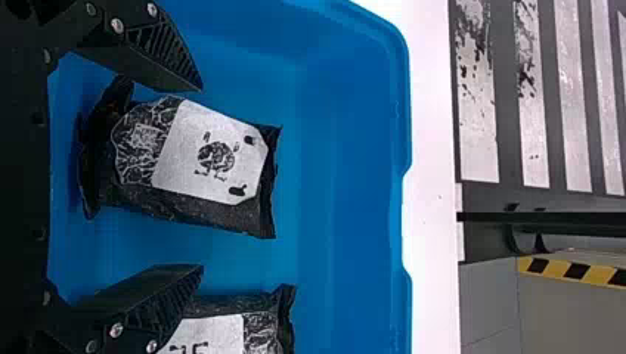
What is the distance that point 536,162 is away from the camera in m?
2.235

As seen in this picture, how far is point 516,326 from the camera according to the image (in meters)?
1.872

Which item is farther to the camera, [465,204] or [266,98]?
[465,204]

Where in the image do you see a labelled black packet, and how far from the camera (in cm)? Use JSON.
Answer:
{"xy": [214, 151], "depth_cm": 20.4}

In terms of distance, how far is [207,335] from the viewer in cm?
19.6

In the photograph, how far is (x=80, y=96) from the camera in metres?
0.182

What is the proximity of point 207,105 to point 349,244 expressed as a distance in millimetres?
162

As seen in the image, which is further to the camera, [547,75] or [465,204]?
[547,75]

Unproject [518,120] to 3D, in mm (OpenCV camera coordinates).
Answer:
(1359, -376, 2146)

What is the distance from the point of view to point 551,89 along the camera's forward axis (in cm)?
249.8

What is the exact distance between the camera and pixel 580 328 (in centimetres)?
168.1

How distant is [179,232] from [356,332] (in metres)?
0.161

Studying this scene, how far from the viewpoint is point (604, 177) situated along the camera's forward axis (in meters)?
2.985

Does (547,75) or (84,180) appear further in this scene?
(547,75)

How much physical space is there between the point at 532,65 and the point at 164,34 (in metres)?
2.858

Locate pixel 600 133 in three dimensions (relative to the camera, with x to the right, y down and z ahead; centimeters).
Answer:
(269.2, -40.4, 302.5)

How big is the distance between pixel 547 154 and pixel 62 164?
9.330 ft

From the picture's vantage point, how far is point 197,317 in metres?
0.198
